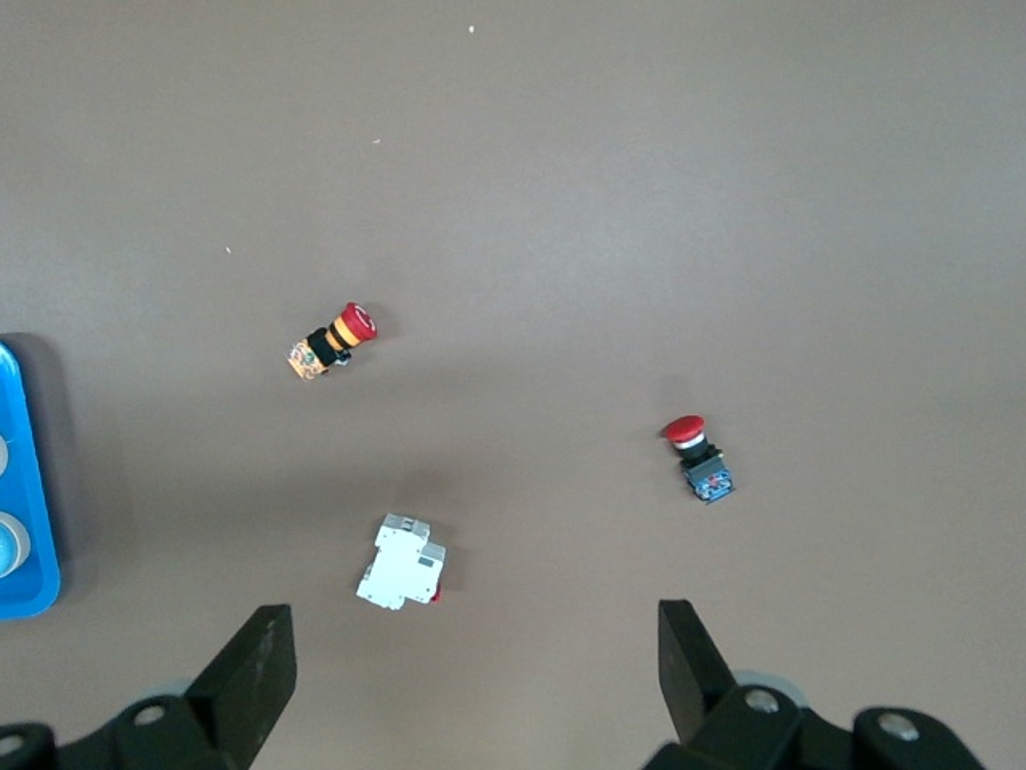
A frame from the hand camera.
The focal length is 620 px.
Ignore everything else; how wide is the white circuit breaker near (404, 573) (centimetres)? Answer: around 6.0 cm
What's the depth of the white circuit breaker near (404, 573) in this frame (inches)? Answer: around 22.5 in
